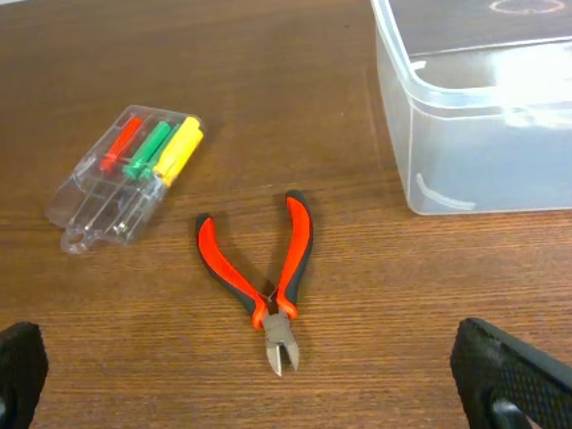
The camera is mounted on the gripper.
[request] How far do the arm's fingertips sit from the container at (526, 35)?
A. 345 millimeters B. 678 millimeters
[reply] A.
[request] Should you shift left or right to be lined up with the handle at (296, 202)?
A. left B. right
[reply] B.
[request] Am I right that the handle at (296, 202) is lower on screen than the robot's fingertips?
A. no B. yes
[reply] A.
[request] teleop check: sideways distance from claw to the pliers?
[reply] Right 9 millimeters.
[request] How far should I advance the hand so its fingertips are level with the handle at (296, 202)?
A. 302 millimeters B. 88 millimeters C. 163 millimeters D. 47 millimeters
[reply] C.
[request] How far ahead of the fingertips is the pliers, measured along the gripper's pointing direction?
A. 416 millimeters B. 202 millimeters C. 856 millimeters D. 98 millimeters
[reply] D.
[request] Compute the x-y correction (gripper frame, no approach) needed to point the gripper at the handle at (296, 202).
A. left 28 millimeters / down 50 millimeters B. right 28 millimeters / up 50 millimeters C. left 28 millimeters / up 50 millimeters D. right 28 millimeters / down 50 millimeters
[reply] D.
